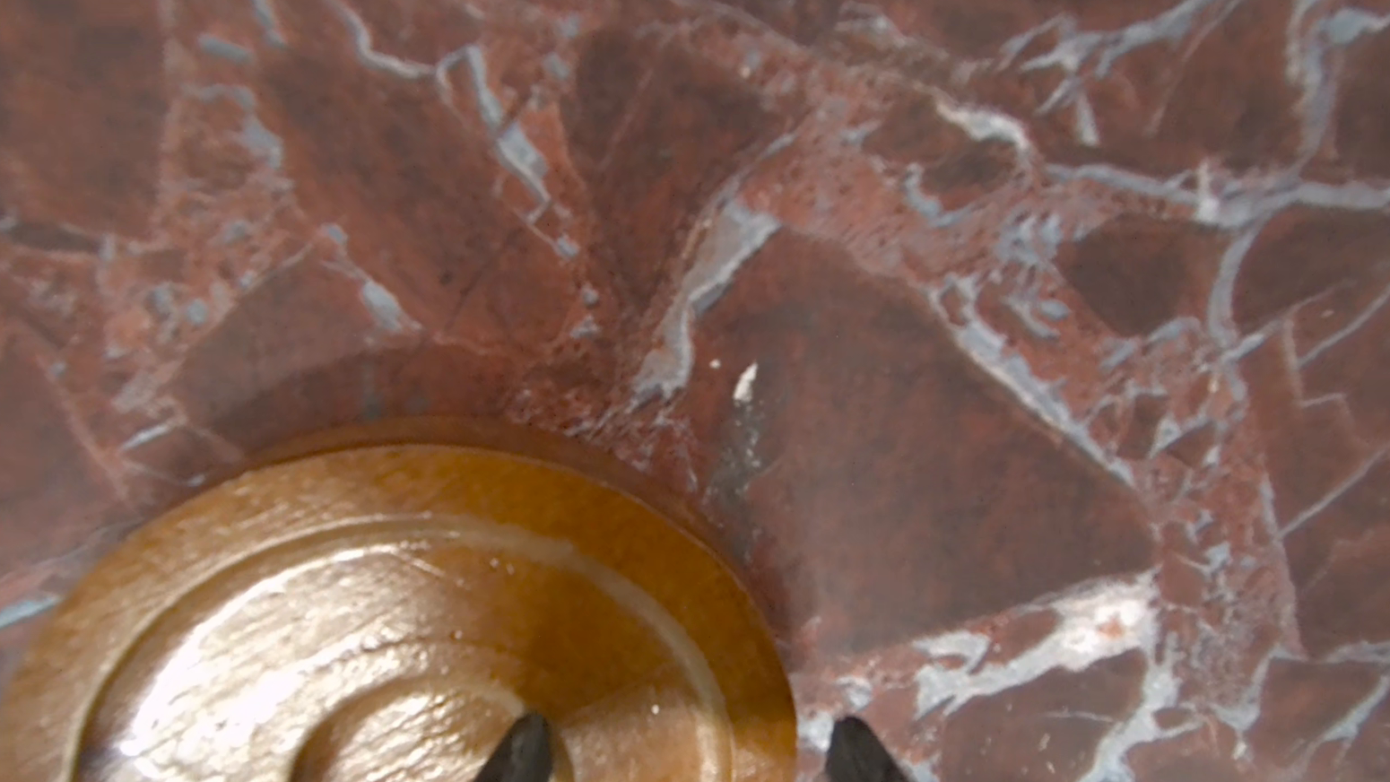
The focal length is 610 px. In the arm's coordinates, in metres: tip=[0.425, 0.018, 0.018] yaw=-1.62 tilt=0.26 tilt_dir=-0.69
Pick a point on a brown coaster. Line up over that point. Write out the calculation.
Brown coaster: at (308, 603)
Going straight down, the gripper lands at: (673, 744)
Offset right in the picture: about -0.048 m
Offset up in the picture: about 0.029 m
Picture right, in the arm's axes = (cos(yaw), sin(yaw)) = (cos(-1.62), sin(-1.62)) = (-0.049, -0.999)
Picture up, in the arm's axes = (-sin(yaw), cos(yaw)) = (0.999, -0.049)
Move = offset right * picture right + offset up * picture up = -0.048 * (-0.049, -0.999) + 0.029 * (0.999, -0.049) = (0.031, 0.047) m
Target = tip + move = (0.425, 0.018) + (0.031, 0.047) = (0.456, 0.065) m
Length of the move = sqrt(0.031^2 + 0.047^2) = 0.056 m
Lined up to begin with (within 0.02 m)? 0.056 >= 0.02, so no
